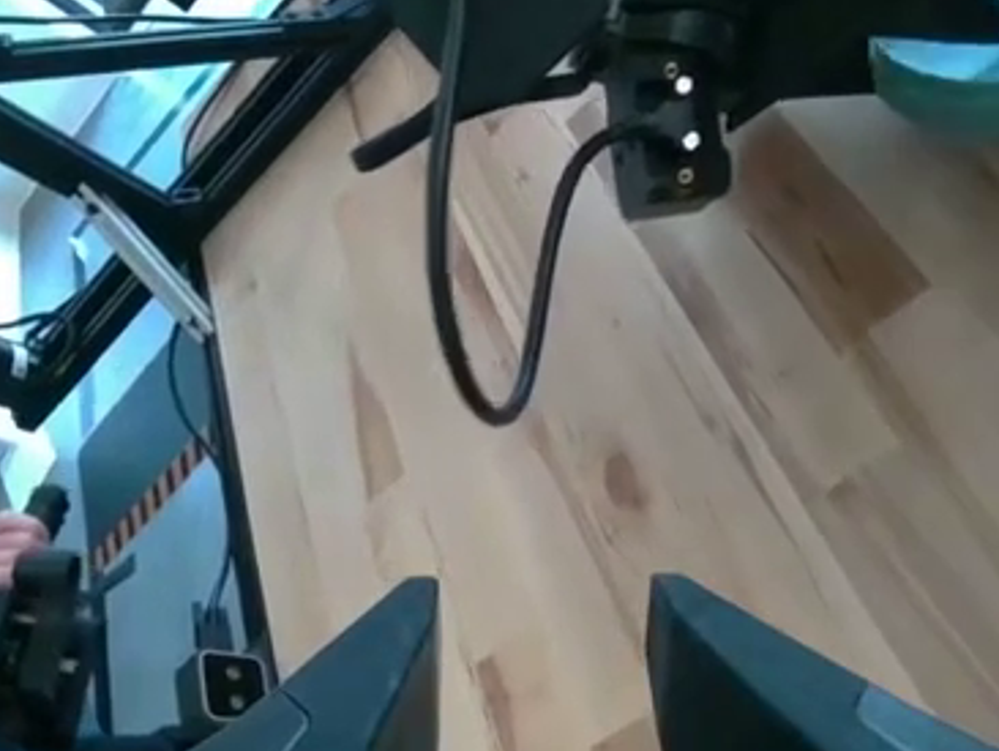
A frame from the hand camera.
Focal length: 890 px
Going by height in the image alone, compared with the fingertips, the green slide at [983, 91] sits higher.
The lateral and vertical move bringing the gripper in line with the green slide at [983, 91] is 17.8 centimetres to the right and 7.0 centimetres up.
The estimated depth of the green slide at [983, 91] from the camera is 32.3 centimetres.
